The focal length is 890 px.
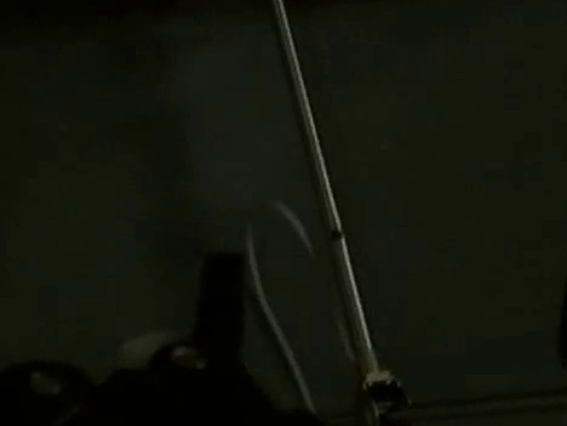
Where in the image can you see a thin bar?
(505, 403)

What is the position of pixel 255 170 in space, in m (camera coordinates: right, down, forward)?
(-0.033, -0.049, 1.019)

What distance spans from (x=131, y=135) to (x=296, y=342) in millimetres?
314

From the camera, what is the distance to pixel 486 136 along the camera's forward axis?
102.2 cm

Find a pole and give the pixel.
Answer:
(318, 149)

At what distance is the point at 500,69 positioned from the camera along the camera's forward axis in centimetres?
104.1

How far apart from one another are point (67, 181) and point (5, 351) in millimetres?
206

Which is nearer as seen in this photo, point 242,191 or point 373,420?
point 373,420

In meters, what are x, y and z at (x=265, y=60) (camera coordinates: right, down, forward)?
(-0.022, -0.183, 1.065)

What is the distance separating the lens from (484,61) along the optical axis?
104.5cm

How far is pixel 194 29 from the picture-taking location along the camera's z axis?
42.60 inches

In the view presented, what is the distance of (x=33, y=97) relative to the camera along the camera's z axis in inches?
41.58

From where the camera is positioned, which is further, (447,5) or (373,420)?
(447,5)

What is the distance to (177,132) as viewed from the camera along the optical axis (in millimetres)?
1040

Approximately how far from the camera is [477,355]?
3.087 feet

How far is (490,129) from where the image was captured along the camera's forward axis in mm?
1025

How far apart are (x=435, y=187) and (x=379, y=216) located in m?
0.07

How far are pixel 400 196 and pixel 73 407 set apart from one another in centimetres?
90.8
